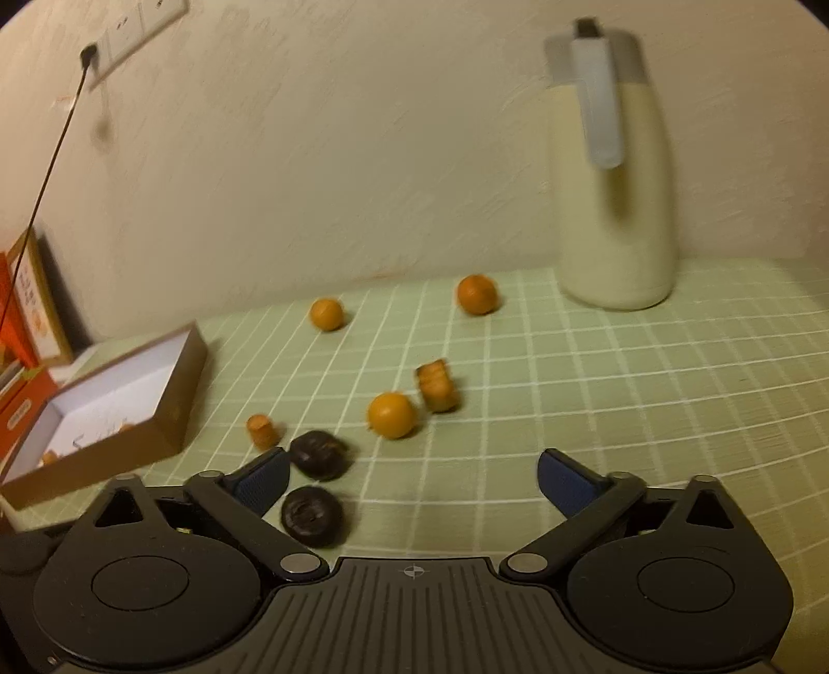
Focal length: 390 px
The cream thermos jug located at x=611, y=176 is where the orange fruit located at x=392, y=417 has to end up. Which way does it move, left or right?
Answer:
right
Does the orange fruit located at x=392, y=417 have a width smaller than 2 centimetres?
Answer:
no
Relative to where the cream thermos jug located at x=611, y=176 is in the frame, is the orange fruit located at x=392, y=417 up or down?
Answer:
down
